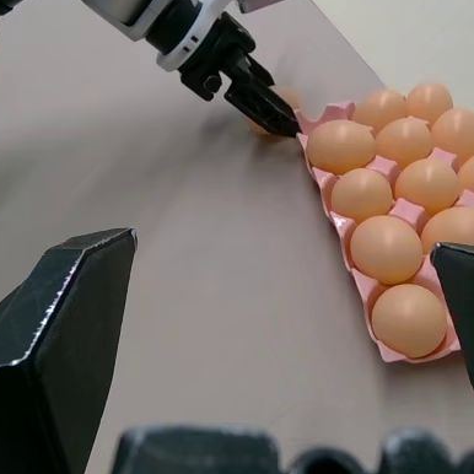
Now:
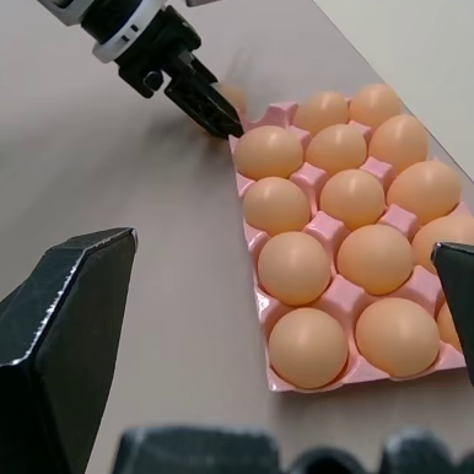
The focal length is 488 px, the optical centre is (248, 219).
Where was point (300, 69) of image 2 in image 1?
[340, 72]
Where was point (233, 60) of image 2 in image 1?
[279, 65]
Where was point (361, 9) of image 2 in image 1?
[394, 14]
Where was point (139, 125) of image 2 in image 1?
[188, 125]
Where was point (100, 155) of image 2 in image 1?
[152, 153]
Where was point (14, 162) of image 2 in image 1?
[68, 160]
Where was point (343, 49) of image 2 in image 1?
[380, 53]
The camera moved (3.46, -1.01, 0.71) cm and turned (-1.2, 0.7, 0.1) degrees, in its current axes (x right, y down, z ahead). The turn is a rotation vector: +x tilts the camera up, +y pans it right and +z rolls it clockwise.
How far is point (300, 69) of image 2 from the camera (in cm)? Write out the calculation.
Match in image 1: (340, 72)
Lens distortion: small
Without the rotation = (340, 72) rotated by (1.2, -0.7, -0.1) degrees = (334, 61)
Parallax in x = 334 - 300 = 34 px
Pixels from centre = 334 - 248 = 86 px
Depth = (focal length × move right - pixels from centre × move ahead) / parallax = (488 × 3.46 - 86 × 0.71) / 34 = (1688.48 - 61.06) / 34 = 1627.42 / 34 = 47.9 cm
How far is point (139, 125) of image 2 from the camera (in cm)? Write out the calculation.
Match in image 1: (188, 125)
Lens distortion: small
Without the rotation = (188, 125) rotated by (1.2, -0.7, -0.1) degrees = (181, 114)
Parallax in x = 181 - 139 = 42 px
Pixels from centre = 181 - 248 = -67 px
Depth = (focal length × move right - pixels from centre × move ahead) / parallax = (488 × 3.46 - (-67) × 0.71) / 42 = (1688.48 - (-47.57)) / 42 = 1736.05 / 42 = 41.3 cm
